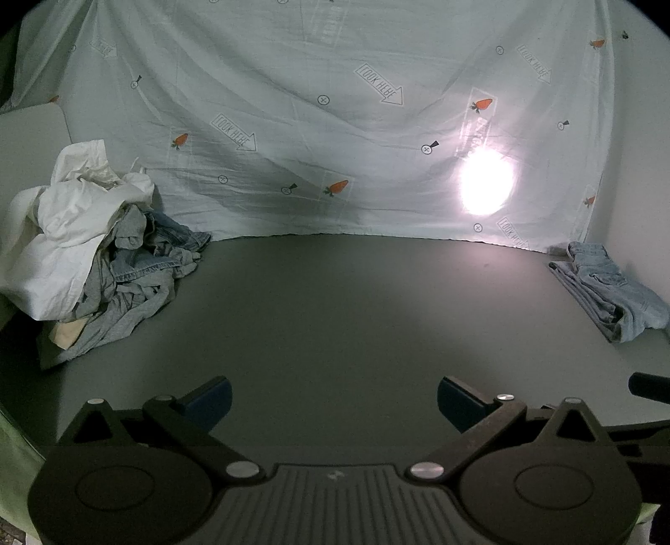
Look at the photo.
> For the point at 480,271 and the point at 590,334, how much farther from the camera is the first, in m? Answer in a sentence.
From the viewpoint, the point at 480,271 is farther than the point at 590,334 by approximately 0.211 meters.
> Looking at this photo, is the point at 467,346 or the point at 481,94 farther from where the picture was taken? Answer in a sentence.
Of the point at 467,346 and the point at 481,94, the one farther from the camera is the point at 481,94.
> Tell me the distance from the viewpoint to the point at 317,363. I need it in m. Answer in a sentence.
From the viewpoint of this photo, the point at 317,363 is 0.501 meters away.
